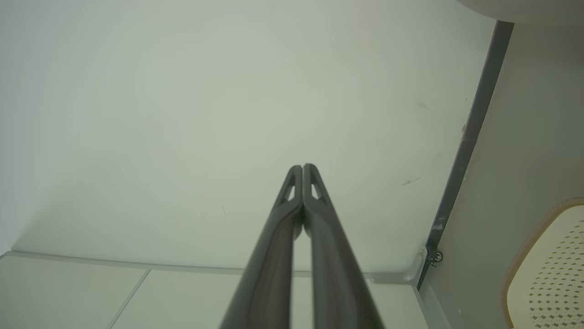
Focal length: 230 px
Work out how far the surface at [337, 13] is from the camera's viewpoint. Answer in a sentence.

The distance between the lens and the surface at [337, 13] is 58.5 cm.

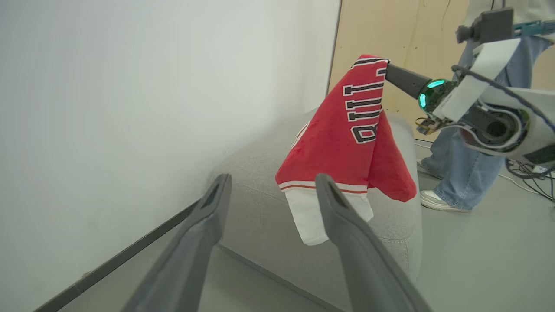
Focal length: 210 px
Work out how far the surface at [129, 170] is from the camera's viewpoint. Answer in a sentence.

The distance between the lens and the surface at [129, 170] is 66.8 cm.

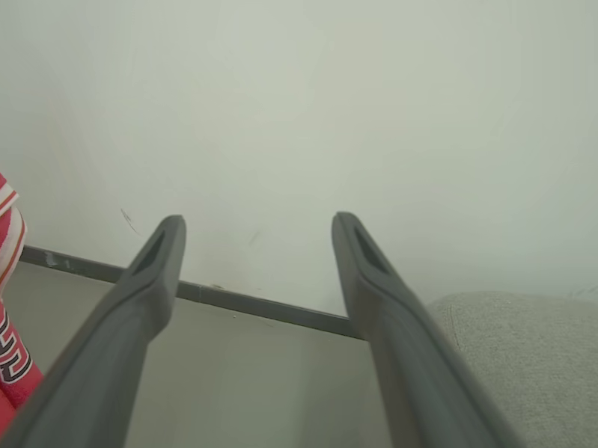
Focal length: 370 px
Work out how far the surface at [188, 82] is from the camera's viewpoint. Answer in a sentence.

The distance between the lens and the surface at [188, 82] is 62.1 cm.

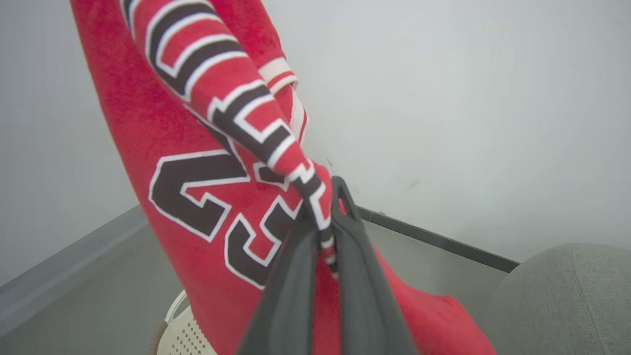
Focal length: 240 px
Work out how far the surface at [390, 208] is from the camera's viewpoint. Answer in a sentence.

The distance between the lens and the surface at [390, 208] is 67.7 cm.

